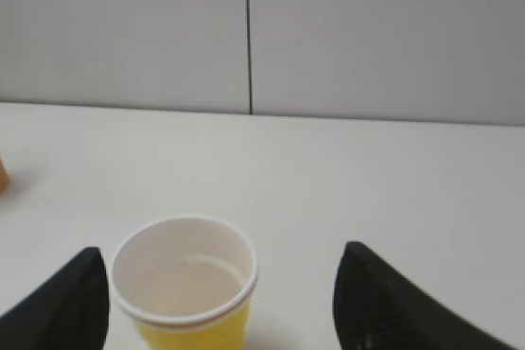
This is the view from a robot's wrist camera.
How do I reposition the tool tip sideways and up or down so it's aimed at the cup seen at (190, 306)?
left 0.017 m; down 0.094 m
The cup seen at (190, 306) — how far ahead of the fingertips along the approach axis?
0.110 m
